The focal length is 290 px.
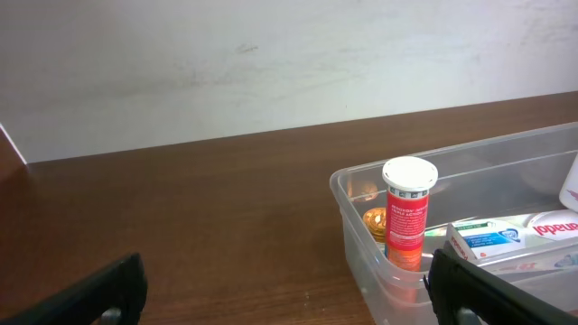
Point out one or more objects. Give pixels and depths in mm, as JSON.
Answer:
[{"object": "box", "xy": [492, 238], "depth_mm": 278}, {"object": "tube", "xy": [406, 212], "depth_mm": 199}, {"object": "container", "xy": [357, 221], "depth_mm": 225}]

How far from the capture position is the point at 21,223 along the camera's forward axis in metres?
0.449

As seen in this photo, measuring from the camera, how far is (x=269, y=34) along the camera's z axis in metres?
0.555

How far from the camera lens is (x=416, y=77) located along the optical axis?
1.993 feet

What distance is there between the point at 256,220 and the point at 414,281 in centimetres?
24.5

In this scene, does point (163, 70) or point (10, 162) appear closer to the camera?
point (163, 70)

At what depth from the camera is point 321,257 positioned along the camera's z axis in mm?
323

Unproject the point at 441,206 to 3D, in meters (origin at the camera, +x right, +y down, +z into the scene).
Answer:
(0.178, 0.051, 0.344)

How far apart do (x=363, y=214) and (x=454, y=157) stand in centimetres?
11.6

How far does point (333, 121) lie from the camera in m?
0.650

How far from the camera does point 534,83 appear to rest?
0.623 m

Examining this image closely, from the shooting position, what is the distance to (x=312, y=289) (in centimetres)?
29.0

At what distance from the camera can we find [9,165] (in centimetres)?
62.5

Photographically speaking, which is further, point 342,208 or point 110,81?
point 110,81

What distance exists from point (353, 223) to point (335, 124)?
17.17 inches

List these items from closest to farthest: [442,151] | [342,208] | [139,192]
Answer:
[342,208] < [442,151] < [139,192]

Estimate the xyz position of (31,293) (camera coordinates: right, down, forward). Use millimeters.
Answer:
(-289, 146, 324)

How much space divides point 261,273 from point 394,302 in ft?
0.500
